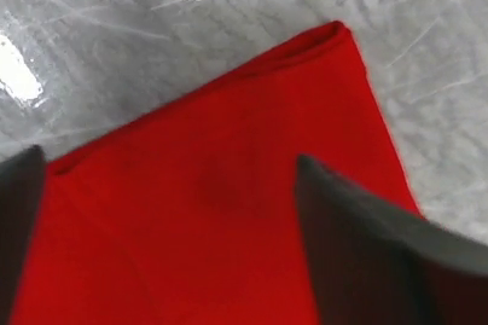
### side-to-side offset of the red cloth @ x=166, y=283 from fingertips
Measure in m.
left by 0.005 metres

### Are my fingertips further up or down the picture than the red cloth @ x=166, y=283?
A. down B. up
B.

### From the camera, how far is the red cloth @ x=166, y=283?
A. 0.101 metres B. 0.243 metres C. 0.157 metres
B.

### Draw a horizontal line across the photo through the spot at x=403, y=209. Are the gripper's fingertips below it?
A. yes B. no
B.

